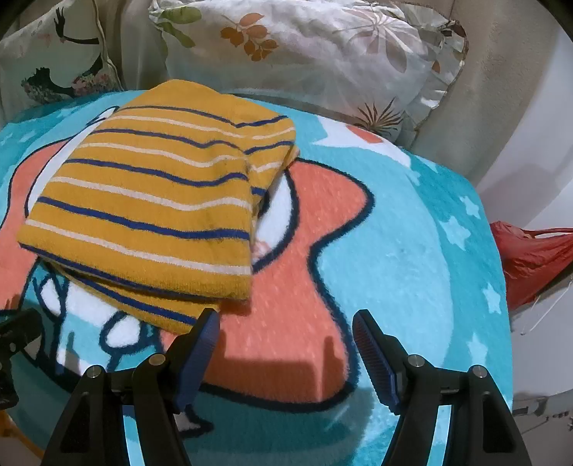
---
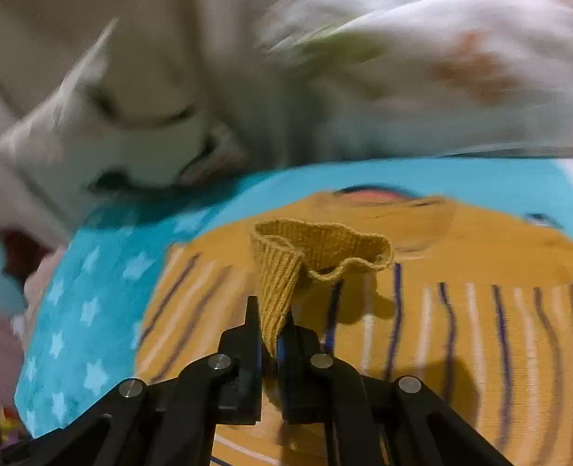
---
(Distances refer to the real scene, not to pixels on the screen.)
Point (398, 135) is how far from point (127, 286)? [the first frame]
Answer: That's roughly 443 mm.
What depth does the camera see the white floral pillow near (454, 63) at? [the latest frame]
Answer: Looks like 178 mm.
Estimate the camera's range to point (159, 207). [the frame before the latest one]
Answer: Around 144 mm.
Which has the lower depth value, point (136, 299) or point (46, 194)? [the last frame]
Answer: Point (136, 299) is in front.
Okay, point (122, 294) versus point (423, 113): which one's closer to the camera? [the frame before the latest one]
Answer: Should be point (122, 294).
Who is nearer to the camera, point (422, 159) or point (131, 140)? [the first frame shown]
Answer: Going with point (131, 140).
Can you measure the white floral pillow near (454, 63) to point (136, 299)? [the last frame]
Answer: About 426 mm apart.
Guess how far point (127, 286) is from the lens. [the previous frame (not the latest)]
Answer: Close to 128 mm.
